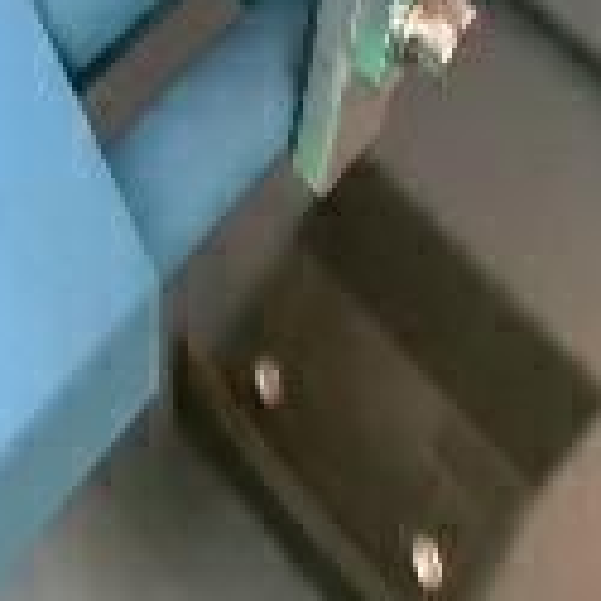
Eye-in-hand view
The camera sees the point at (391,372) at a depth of 0.317 m.
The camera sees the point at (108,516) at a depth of 0.292 m.
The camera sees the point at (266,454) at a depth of 0.249 m.
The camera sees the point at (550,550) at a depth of 0.315 m.
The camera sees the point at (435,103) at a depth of 0.362 m.
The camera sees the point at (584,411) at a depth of 0.297 m.
